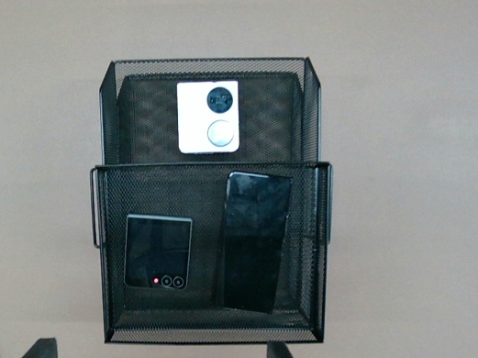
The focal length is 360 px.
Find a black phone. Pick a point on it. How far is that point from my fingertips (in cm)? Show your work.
Where the fingertips would meet: at (165, 348), depth ≈ 16.4 cm
Black phone: at (258, 198), depth ≈ 40.4 cm
Forward = object depth − fingertip depth = 40.4 − 16.4 = 24.0 cm
Right of the fingertips ≈ 9.0 cm
Down from the fingertips ≈ -8.3 cm
Straight-line distance = √(forward² + right² + down²) = √(24.0² + 9.0² + (-8.3)²) = 26.9 cm
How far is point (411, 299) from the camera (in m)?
0.538
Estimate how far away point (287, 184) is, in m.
0.393
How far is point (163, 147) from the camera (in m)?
0.521
